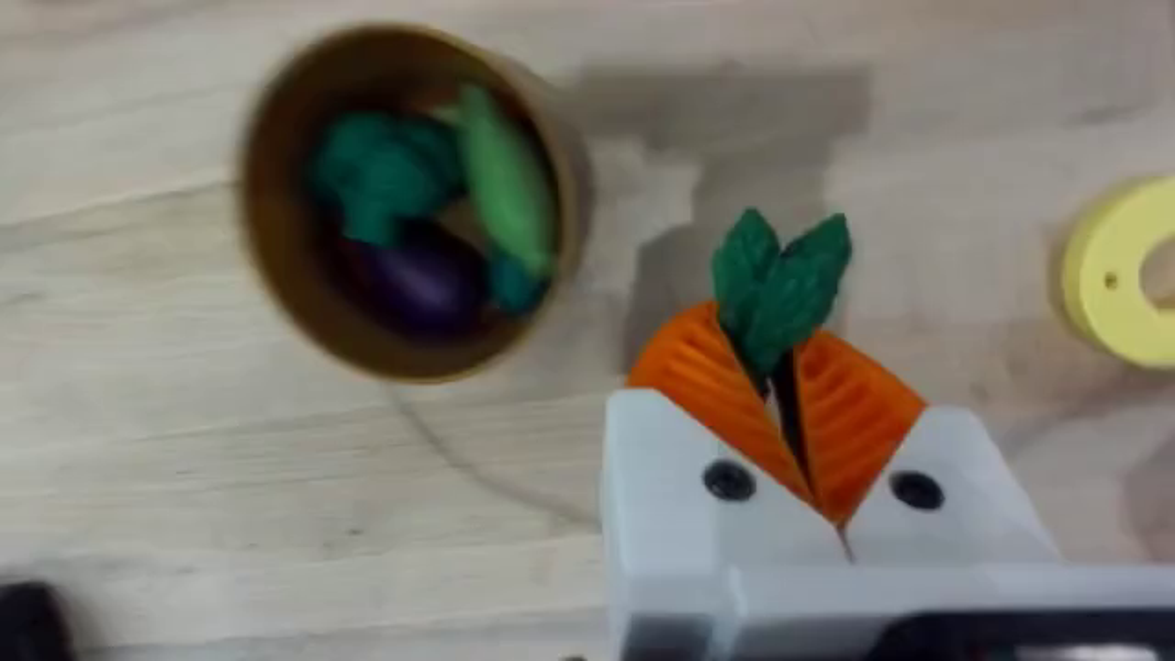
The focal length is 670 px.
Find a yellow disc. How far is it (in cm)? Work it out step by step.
Pixel: (1124, 272)
Edge pixels: (1113, 190), (1113, 355)
Apparent size = 355 − 190 = 165 px
Real size ≈ 8.2 cm
Distance = focal length × real size ÷ apparent size = 670 × 8.2 ÷ 165 = 33.3 cm
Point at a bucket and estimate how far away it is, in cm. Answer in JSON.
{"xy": [408, 199], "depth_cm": 29.8}
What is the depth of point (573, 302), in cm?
36.7
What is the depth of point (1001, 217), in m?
0.34
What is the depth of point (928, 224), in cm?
34.3
